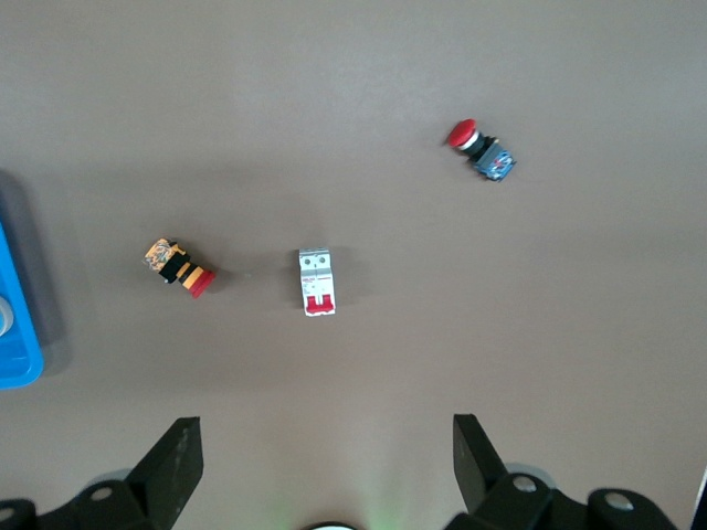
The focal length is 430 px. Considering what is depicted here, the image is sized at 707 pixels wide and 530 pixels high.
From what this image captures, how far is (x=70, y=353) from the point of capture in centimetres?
54.5

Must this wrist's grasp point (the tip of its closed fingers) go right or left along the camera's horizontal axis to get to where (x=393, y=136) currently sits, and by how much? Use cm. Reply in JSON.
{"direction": "right", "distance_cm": 5.6}

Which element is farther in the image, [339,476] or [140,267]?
[339,476]

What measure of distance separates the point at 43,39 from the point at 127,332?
33.8 cm

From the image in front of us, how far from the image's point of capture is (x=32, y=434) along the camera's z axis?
1.887 ft

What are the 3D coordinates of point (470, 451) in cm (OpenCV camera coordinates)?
(3.4, 5.4, 12.5)

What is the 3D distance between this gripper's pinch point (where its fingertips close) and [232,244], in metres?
0.40

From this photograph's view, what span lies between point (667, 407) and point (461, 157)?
55.5 centimetres

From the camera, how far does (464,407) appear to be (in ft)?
2.12

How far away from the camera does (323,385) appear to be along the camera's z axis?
1.980ft

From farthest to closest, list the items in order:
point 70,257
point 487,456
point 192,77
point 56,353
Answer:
point 56,353 → point 70,257 → point 192,77 → point 487,456

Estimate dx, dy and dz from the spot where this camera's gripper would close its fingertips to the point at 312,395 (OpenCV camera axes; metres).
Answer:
(-0.051, 0.124, 0.443)

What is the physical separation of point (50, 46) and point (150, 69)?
0.321 feet

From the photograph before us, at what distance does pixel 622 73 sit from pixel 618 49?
0.03 m

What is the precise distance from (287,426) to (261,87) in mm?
456

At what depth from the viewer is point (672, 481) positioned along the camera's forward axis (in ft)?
2.46

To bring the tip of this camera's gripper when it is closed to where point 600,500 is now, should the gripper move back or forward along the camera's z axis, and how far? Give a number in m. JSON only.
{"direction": "back", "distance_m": 0.068}

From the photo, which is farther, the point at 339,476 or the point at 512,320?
the point at 339,476

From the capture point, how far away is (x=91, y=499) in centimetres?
10.1

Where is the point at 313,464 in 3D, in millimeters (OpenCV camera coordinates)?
(-65, 300, 645)

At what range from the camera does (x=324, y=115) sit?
490 mm

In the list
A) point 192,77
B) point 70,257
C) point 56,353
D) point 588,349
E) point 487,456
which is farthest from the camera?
point 588,349

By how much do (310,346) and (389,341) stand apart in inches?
4.26

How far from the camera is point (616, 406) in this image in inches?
26.75

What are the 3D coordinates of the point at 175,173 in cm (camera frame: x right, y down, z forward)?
(-20.9, -10.7, 49.2)

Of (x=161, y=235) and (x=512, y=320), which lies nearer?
(x=161, y=235)

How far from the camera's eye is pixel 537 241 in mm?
571
